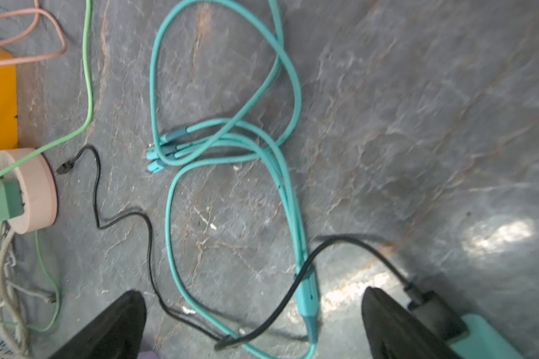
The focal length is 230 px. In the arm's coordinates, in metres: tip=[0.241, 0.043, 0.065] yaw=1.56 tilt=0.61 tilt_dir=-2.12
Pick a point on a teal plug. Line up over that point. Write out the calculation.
Teal plug: pixel (489, 343)
Spot straight below the gripper: (291, 247)
Offset right in the image ~ 0.084 m
Offset up in the image ~ -0.015 m
Image right, in the arm's axes = (cos(yaw), sin(yaw)) = (cos(1.56), sin(1.56)) = (0.011, 1.000)
Image up, in the arm's axes = (-sin(yaw), cos(yaw)) = (-1.000, 0.011)
Move = offset right * image right + offset up * image up = 0.084 * (0.011, 1.000) + (-0.015) * (-1.000, 0.011) = (0.016, 0.084) m
Goal = tip + move = (0.241, 0.043) + (0.016, 0.084) = (0.257, 0.127) m
Length of the move = sqrt(0.016**2 + 0.084**2) = 0.086 m
Lined up already (within 0.02 m)? 0.086 >= 0.02, so no
